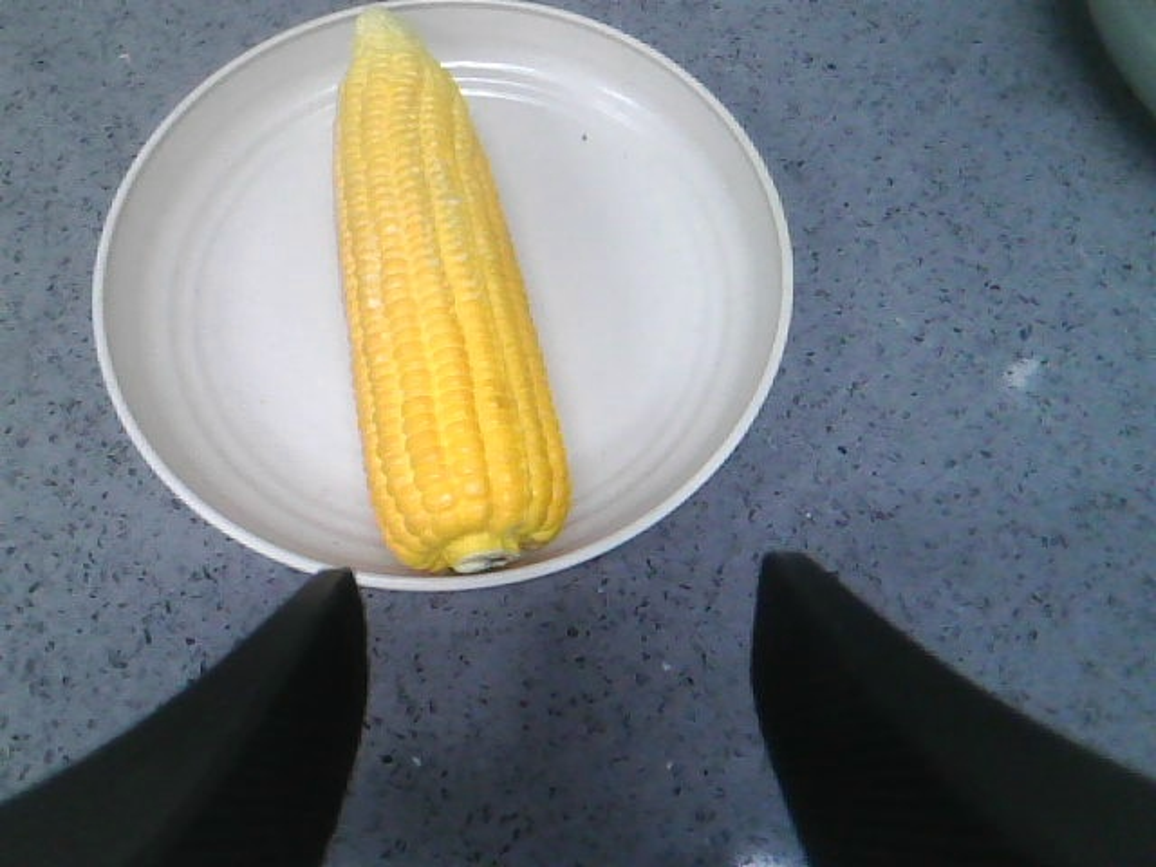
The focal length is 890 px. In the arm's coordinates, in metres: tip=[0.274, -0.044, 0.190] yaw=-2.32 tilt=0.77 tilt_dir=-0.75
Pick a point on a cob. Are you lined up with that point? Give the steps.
Cob: at (466, 474)
Going straight down, the gripper lands at: (544, 682)
Gap right in the picture ≈ -0.019 m
Gap up in the picture ≈ 0.041 m
Picture right, in the arm's axes = (cos(yaw), sin(yaw)) = (cos(-2.32), sin(-2.32)) = (-0.681, -0.732)
Picture up, in the arm's axes = (-sin(yaw), cos(yaw)) = (0.732, -0.681)
Move = gap right × picture right + gap up × picture up = -0.019 × (-0.681, -0.732) + 0.041 × (0.732, -0.681) = (0.043, -0.014) m
New position = tip + move = (0.274, -0.044) + (0.043, -0.014) = (0.317, -0.058) m
Distance to move = √(0.043² + (-0.014)²) = 0.045 m
Lined up (within 0.02 m)? 0.045 ≥ 0.02, so no
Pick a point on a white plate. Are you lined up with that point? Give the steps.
White plate: at (643, 208)
Going straight down, the gripper lands at: (544, 682)
Gap right in the picture ≈ 0.030 m
Gap up in the picture ≈ 0.145 m
Picture right, in the arm's axes = (cos(yaw), sin(yaw)) = (cos(-2.32), sin(-2.32)) = (-0.681, -0.732)
Picture up, in the arm's axes = (-sin(yaw), cos(yaw)) = (0.732, -0.681)
Move = gap right × picture right + gap up × picture up = 0.030 × (-0.681, -0.732) + 0.145 × (0.732, -0.681) = (0.086, -0.121) m
New position = tip + move = (0.274, -0.044) + (0.086, -0.121) = (0.360, -0.165) m
Distance to move = √(0.086² + (-0.121)²) = 0.148 m
Lined up (within 0.02 m)? 0.148 ≥ 0.02, so no
